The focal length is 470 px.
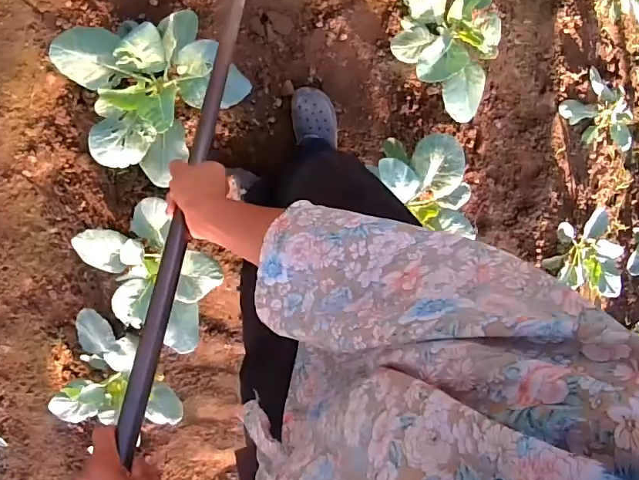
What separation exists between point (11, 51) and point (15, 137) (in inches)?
9.17

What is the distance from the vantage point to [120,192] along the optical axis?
1.061 m

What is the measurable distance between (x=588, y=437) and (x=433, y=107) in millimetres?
1069

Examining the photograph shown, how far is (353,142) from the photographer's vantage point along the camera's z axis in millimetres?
1165

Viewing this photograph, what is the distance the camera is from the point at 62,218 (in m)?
1.132

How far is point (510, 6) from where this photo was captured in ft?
3.623

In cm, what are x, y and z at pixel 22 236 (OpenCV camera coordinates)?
(-80.7, -0.6, 111.1)

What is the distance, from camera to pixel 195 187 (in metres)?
0.531

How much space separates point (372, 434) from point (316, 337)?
0.441 ft

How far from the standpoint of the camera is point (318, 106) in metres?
1.110

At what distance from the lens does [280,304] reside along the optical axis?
431 millimetres

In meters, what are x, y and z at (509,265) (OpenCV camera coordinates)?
(0.124, 0.017, 0.285)

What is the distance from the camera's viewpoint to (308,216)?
0.404 metres

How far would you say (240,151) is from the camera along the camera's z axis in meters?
1.130

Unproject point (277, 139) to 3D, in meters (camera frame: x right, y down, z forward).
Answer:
(-0.099, -0.247, 1.152)
